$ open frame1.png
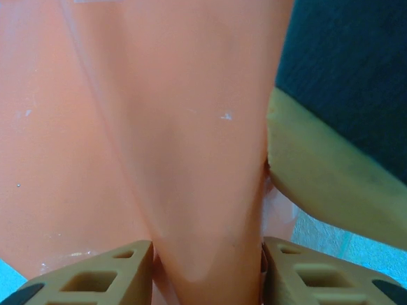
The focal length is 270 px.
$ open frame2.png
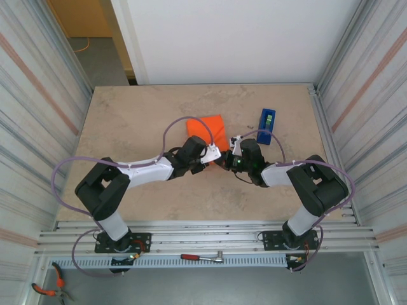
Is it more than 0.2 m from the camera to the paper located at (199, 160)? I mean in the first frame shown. No.
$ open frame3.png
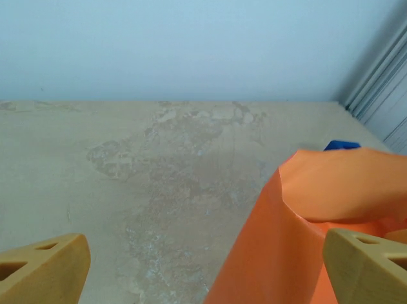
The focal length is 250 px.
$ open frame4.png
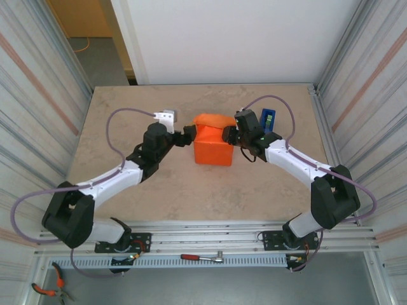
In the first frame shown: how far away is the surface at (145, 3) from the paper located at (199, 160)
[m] Roughly 0.064 m.
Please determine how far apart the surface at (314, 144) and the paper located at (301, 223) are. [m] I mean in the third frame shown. Around 0.477 m, point to point.
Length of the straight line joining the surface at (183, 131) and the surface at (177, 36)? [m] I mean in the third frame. roughly 0.191 m
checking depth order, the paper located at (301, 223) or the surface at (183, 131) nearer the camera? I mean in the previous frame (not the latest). The paper located at (301, 223) is in front.
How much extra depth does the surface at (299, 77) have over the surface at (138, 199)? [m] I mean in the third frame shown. That's about 0.344 m.
